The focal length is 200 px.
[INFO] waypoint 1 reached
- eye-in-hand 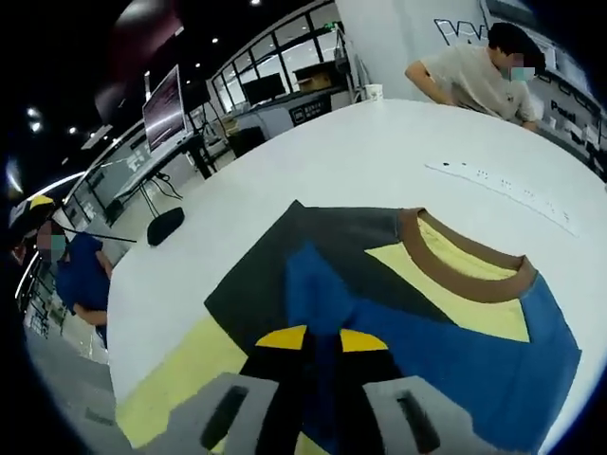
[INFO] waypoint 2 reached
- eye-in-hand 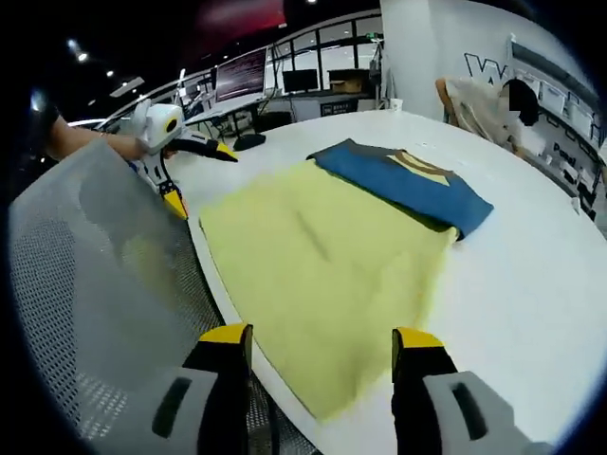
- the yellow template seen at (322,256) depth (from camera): 8 inches
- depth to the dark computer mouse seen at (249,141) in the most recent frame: 20 inches
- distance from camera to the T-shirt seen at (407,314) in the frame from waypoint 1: 5 inches
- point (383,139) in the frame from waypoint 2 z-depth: 19 inches
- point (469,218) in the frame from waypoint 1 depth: 6 inches
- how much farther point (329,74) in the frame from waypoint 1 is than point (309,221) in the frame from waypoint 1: 60 inches
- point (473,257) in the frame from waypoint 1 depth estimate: 5 inches
